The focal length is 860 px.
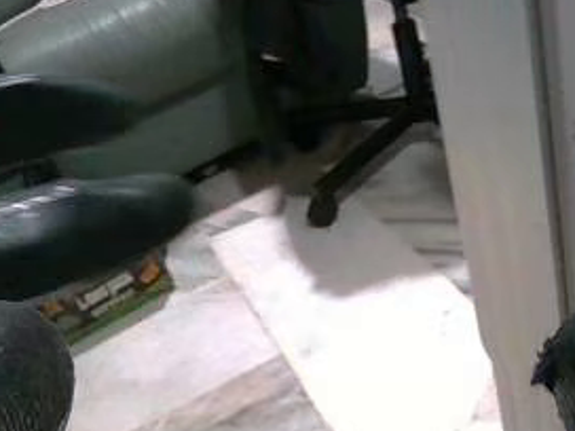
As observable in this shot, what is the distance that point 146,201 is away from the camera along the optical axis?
0.726 feet

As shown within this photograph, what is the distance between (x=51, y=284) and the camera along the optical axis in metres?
0.214

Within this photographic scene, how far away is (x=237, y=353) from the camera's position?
1.333 meters

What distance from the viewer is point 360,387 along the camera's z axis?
1188 millimetres

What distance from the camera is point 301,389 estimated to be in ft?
4.019

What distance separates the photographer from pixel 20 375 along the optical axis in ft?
0.280

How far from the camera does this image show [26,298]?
0.213 m

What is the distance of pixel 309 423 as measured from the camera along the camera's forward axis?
1160 millimetres

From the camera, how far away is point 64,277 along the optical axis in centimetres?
21.4
